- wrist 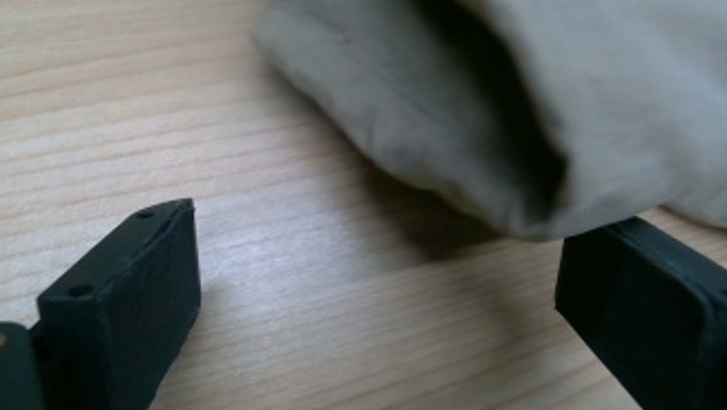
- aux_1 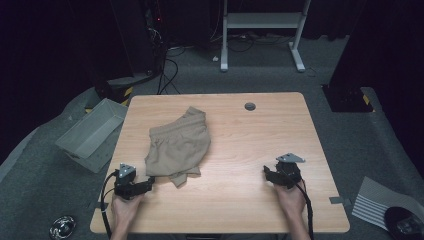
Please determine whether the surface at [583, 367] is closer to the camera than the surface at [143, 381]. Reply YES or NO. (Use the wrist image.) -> NO.
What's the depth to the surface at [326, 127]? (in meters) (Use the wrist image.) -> 0.134
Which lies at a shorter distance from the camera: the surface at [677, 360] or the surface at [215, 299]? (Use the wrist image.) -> surface at [677, 360]
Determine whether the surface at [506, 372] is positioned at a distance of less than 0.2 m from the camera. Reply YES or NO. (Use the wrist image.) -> YES.
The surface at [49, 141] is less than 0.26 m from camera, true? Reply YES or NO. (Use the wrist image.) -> YES.
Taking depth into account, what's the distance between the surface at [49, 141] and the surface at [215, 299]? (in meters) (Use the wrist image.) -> 0.063
